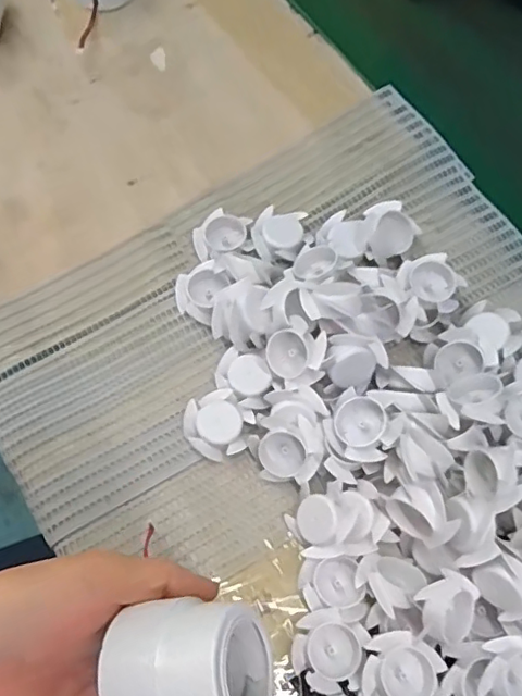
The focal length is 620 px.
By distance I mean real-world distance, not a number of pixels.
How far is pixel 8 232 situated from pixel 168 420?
17.6 cm

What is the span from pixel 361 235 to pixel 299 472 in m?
0.17

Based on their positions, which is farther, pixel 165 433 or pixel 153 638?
pixel 165 433

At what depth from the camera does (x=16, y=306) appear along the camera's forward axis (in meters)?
0.39

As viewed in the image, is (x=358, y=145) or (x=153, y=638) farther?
(x=358, y=145)

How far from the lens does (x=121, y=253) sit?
41.8 cm

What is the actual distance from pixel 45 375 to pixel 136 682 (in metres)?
0.21

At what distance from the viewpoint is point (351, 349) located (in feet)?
1.14

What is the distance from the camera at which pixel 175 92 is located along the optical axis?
48.8 cm

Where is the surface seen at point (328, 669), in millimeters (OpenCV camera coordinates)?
(35, 165, 301)

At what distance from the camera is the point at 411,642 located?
0.29 meters

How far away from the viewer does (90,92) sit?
478 mm

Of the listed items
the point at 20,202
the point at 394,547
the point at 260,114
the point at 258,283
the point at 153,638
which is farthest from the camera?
the point at 260,114

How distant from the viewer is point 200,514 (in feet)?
1.12

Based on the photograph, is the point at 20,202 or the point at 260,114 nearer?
the point at 20,202

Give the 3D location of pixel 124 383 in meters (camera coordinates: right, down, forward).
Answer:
(-0.085, 0.022, 0.376)

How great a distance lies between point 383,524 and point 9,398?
230 millimetres

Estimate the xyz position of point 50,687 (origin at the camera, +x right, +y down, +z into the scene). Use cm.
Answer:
(-8.3, 13.3, 22.3)

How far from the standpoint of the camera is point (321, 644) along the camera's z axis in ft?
1.00

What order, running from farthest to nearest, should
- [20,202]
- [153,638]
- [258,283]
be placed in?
1. [20,202]
2. [258,283]
3. [153,638]

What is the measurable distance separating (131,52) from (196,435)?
32.8 cm

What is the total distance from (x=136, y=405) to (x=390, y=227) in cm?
19.7

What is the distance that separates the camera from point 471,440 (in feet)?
1.10
